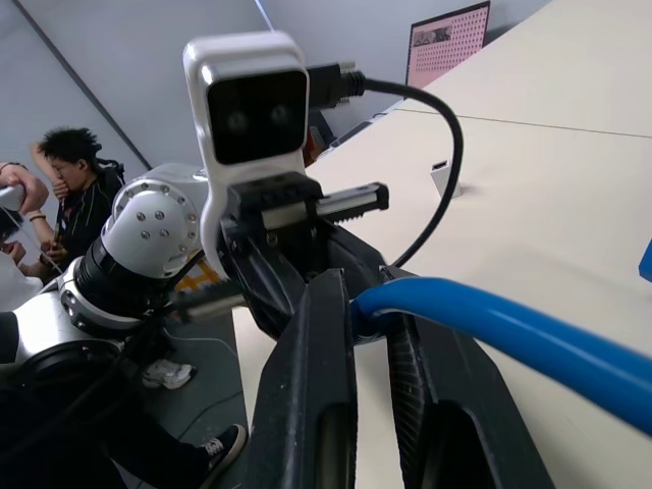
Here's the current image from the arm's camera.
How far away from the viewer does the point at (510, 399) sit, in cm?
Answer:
6.1
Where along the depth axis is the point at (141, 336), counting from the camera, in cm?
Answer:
30.1
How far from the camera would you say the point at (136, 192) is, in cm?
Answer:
24.2
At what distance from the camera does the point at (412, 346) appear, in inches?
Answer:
2.7
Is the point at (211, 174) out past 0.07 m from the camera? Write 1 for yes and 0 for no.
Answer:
1
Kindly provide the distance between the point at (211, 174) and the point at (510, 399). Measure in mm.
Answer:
147
